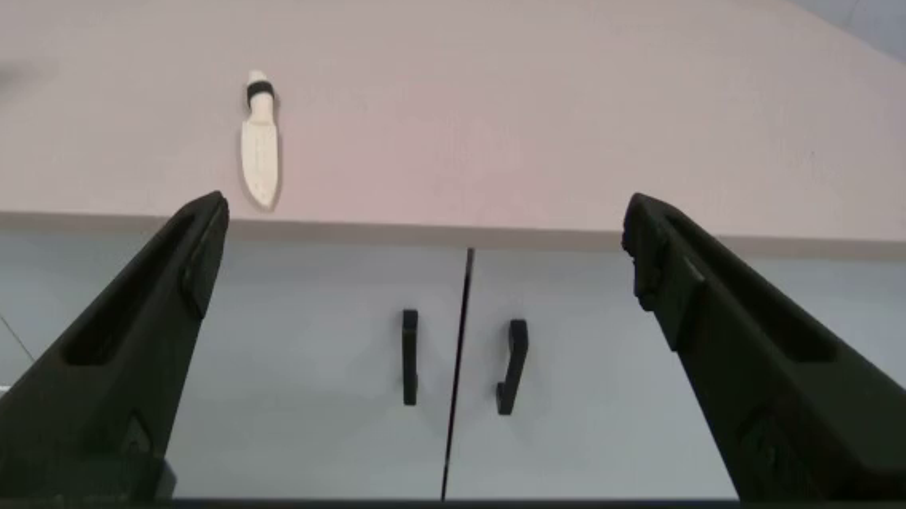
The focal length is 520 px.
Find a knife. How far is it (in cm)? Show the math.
Position in the image: (260, 138)
Edges: (239, 142), (278, 140)
Span in pixels = √((278 - 239)² + (142 - 140)²) = 39 px
True span ≈ 2.8 cm
Depth = focal length × true span / span in pixels = 520 × 2.8 / 39 = 37.3 cm
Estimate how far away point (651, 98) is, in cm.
43.3
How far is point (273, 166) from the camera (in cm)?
35.3
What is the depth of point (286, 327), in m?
0.395
